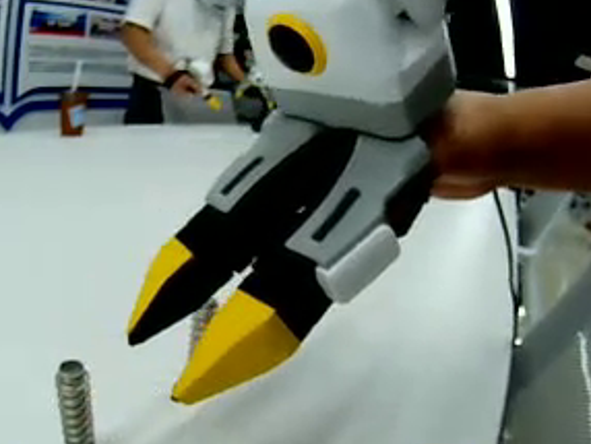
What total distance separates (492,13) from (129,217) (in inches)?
179.27

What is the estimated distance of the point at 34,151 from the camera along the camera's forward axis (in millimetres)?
794

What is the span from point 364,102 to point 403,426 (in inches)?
7.96

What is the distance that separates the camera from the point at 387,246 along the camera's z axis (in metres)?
0.15

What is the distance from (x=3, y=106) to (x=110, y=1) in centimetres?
94.1

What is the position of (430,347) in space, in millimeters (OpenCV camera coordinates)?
(120, 105, 355)

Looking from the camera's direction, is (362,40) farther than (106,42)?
No

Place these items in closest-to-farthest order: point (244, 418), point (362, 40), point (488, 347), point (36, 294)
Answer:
1. point (362, 40)
2. point (244, 418)
3. point (36, 294)
4. point (488, 347)

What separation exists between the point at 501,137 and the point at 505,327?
11.67 inches

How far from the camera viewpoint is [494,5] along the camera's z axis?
12.322 ft

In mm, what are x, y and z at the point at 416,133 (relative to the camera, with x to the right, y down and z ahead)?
(50, -36, 171)

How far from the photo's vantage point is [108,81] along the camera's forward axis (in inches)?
98.84

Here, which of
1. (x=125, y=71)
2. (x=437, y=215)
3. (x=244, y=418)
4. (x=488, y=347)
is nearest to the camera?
(x=244, y=418)

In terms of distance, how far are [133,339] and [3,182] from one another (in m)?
0.56

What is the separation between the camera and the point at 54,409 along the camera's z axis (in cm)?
19.9

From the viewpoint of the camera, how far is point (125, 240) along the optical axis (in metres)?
0.44

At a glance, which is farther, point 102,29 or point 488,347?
point 102,29

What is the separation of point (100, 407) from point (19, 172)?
1.903 feet

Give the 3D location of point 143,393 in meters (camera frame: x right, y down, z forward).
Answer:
(-0.088, 0.102, 0.234)

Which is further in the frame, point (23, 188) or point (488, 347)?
point (23, 188)

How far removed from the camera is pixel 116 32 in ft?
7.93

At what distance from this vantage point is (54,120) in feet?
7.43

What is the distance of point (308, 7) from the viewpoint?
0.14 meters
